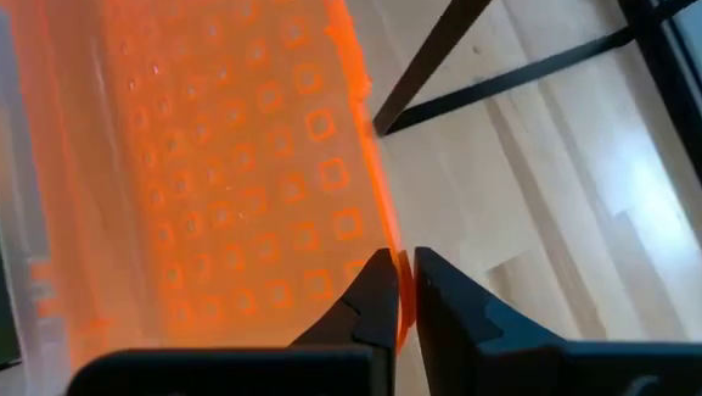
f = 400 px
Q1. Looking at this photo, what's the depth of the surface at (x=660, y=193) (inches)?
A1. 10.5 inches or so.

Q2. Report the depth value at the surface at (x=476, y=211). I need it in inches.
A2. The surface at (x=476, y=211) sits about 9.4 inches away.

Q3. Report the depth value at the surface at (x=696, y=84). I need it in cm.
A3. About 26.6 centimetres from the camera.

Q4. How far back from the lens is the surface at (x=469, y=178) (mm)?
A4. 242 millimetres.

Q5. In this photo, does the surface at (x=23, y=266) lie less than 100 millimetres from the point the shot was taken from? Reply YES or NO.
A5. NO

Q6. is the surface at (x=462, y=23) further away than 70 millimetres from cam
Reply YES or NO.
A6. YES

